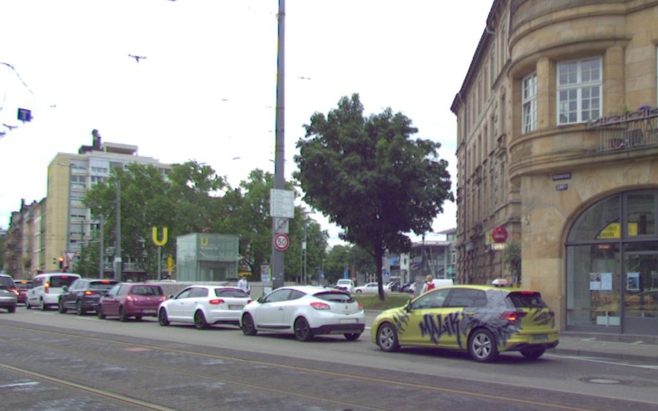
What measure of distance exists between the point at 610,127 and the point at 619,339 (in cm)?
526

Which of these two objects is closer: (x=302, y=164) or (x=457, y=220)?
(x=302, y=164)

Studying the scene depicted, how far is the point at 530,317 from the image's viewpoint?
11.4m

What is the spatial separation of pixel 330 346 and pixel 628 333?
744cm

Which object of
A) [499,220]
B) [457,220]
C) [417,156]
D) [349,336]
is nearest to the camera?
[349,336]

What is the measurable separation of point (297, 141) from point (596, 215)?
2283cm

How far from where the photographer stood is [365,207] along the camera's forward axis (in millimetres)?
33055

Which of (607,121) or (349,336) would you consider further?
(349,336)

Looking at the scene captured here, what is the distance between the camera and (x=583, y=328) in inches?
639

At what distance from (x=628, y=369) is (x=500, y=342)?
90.1 inches

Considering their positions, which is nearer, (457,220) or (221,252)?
(221,252)

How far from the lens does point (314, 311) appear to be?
16.2 metres

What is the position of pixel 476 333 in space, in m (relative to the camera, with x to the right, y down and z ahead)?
(2.76, 2.32, 11.83)

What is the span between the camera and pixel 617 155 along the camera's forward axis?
15.5 m

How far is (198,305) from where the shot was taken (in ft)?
69.8

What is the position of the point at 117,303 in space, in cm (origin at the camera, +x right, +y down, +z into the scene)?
(-783, 365, 2584)

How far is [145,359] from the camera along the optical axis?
12.1 metres

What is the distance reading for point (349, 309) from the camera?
16.5m

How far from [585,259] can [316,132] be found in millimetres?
20973

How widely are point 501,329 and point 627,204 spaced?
10434 millimetres

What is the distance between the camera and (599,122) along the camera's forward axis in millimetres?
15757

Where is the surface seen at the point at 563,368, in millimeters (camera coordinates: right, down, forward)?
(4121, 2785, 10837)

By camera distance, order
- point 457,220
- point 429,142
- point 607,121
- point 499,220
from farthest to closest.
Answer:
point 457,220 → point 429,142 → point 499,220 → point 607,121
